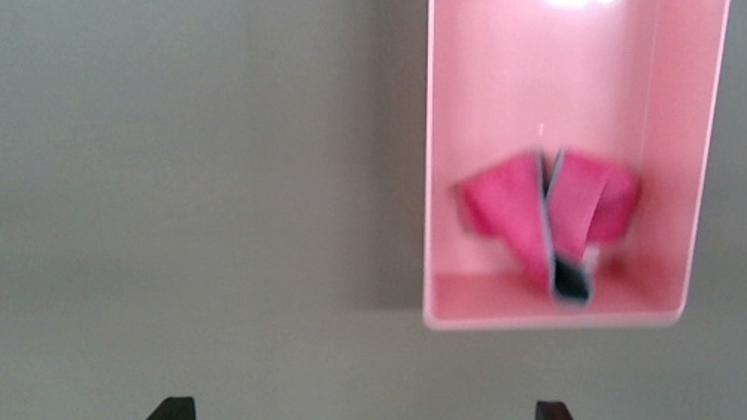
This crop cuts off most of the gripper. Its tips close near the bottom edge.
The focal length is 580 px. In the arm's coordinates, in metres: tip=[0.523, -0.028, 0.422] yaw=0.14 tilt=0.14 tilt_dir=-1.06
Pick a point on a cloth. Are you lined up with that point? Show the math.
Cloth: at (552, 213)
Spot straight below the gripper: (371, 160)
Gap right in the image ≈ 0.172 m
Gap up in the image ≈ -0.048 m
Image right, in the arm's axes = (cos(yaw), sin(yaw)) = (cos(0.14), sin(0.14)) = (0.990, 0.140)
Image up, in the arm's axes = (-sin(yaw), cos(yaw)) = (-0.140, 0.990)
Move = gap right × image right + gap up × image up = 0.172 × (0.990, 0.140) + (-0.048) × (-0.140, 0.990) = (0.177, -0.023) m
Goal = tip + move = (0.523, -0.028) + (0.177, -0.023) = (0.700, -0.051) m
Length of the move = √(0.177² + (-0.023)²) = 0.178 m
Lined up (within 0.02 m)? 0.178 ≥ 0.02, so no
